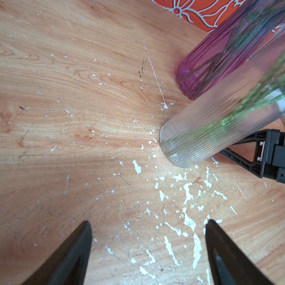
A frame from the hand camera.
- Is the purple vase at x=224, y=56 at a distance of less than 0.7 m from the tips of the gripper fingers? Reply YES or NO.
- YES
